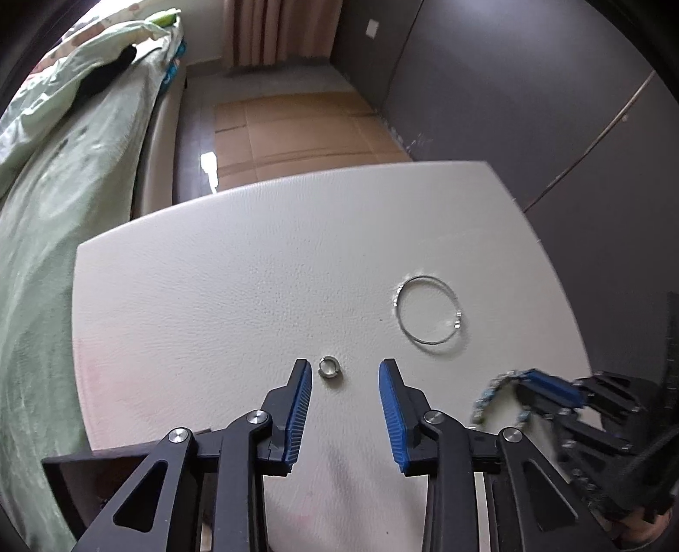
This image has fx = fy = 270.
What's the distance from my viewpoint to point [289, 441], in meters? I'd estimate 0.070 m.
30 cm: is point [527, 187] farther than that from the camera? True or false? True.
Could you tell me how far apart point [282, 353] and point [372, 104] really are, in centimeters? 123.0 cm
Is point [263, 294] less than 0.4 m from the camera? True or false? True.
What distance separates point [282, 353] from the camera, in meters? Depth: 0.151 m.
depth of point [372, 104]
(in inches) Estimated at 40.7 in.
